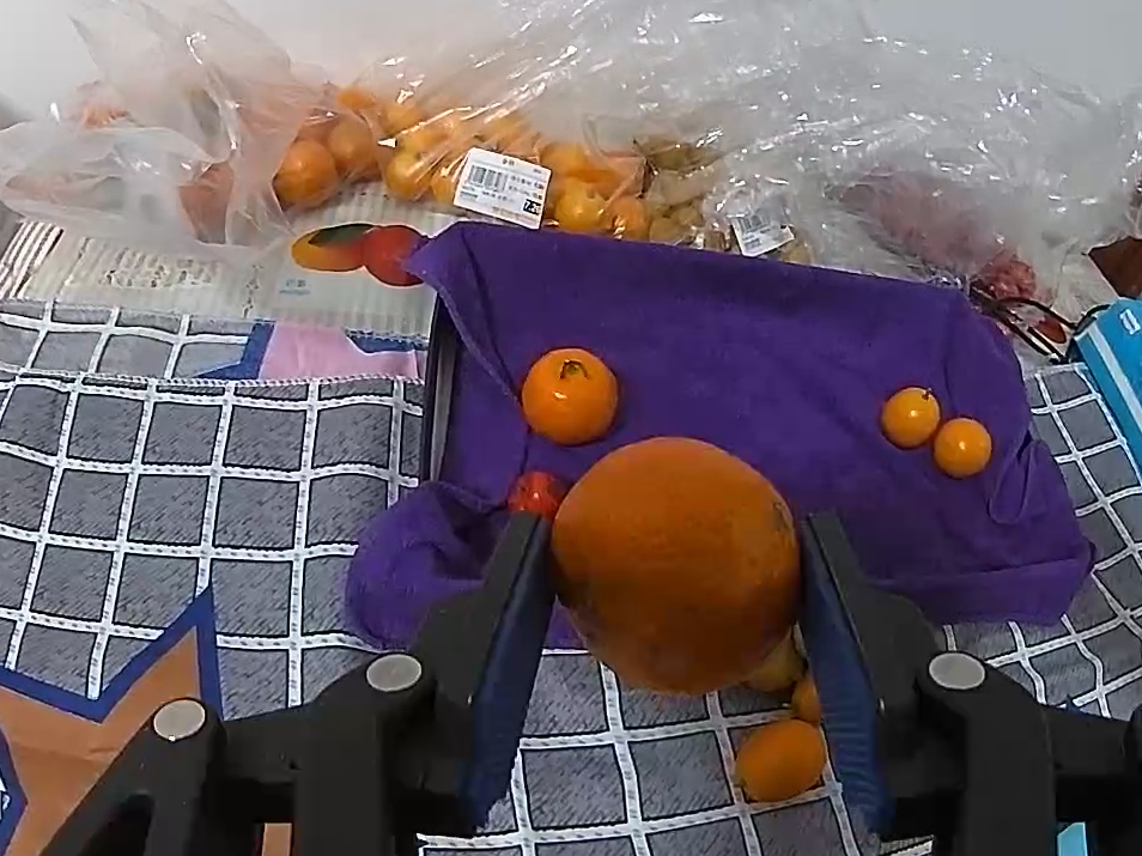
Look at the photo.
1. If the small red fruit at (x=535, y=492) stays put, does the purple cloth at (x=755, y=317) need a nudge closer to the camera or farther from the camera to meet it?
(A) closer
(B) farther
A
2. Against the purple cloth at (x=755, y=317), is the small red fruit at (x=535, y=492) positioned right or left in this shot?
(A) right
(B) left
B
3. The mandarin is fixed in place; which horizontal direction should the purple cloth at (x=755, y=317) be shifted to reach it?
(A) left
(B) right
A
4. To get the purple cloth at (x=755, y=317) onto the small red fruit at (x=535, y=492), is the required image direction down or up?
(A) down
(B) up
A
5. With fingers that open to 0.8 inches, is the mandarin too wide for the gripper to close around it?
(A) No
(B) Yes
B
